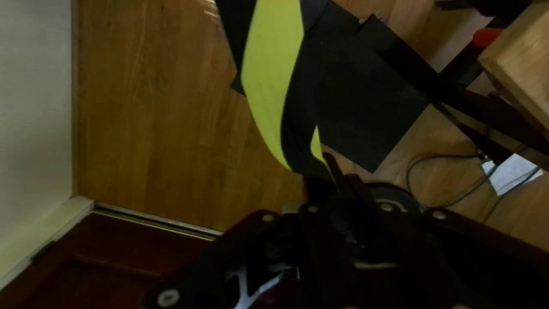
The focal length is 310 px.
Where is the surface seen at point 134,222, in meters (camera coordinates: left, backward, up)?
(0.577, -1.273, -0.264)

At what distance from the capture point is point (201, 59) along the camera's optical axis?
1031 millimetres

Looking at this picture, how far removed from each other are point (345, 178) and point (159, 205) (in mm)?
1212

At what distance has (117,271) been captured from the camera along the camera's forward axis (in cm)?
106.4

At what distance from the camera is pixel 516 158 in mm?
1104

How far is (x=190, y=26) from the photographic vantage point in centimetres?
99.7

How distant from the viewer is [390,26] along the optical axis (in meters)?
0.97

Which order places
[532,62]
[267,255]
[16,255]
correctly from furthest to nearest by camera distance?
[16,255]
[532,62]
[267,255]

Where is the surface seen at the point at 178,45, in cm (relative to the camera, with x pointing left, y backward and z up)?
(31.9, -102.0, 36.0)

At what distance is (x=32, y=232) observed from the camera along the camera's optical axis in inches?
40.52

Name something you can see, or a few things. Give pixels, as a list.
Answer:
- striped tape (272, 72)

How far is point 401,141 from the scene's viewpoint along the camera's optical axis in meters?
1.11

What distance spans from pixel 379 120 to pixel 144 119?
0.82m

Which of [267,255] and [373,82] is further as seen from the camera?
[373,82]

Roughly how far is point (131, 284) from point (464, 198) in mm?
1213

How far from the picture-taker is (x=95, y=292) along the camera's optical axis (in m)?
0.98

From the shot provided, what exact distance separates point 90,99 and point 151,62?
0.27m

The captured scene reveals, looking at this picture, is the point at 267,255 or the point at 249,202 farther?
the point at 249,202
